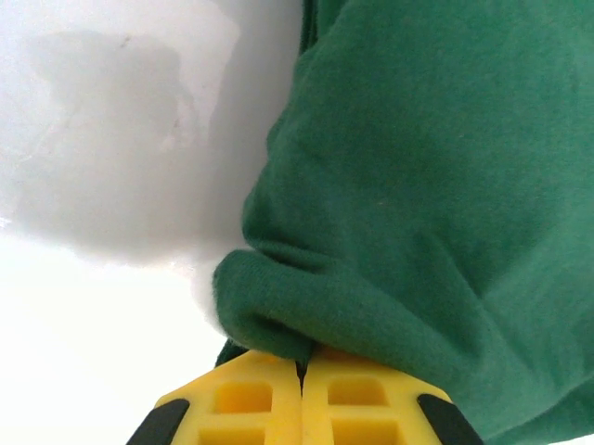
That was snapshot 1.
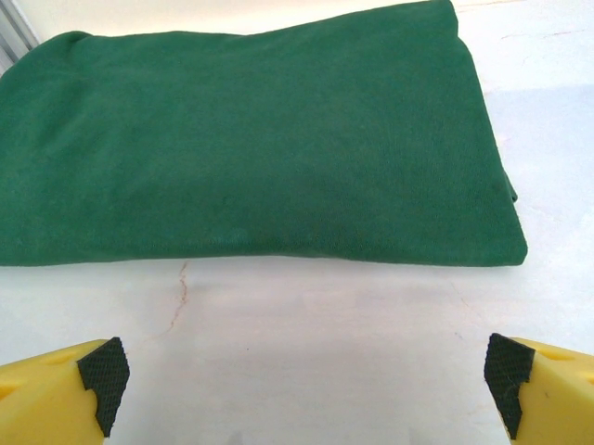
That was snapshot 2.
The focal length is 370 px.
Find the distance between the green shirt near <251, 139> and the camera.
About 22.2 centimetres.
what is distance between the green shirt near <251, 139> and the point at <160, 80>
About 11.2 centimetres.
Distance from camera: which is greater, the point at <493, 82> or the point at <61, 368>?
The point at <493, 82>.
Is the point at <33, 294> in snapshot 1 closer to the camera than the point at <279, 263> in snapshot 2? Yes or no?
Yes.
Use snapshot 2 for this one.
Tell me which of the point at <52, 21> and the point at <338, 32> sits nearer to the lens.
The point at <338, 32>.
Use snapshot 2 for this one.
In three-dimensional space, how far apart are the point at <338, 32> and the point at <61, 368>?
About 27.9 centimetres.
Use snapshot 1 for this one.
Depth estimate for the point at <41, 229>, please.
About 9.4 centimetres.
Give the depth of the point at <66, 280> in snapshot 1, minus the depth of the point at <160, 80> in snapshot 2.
-17.7 centimetres.
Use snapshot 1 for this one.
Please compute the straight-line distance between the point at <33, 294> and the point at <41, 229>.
About 1.9 centimetres.
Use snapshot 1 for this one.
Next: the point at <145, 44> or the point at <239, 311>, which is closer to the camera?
The point at <239, 311>.
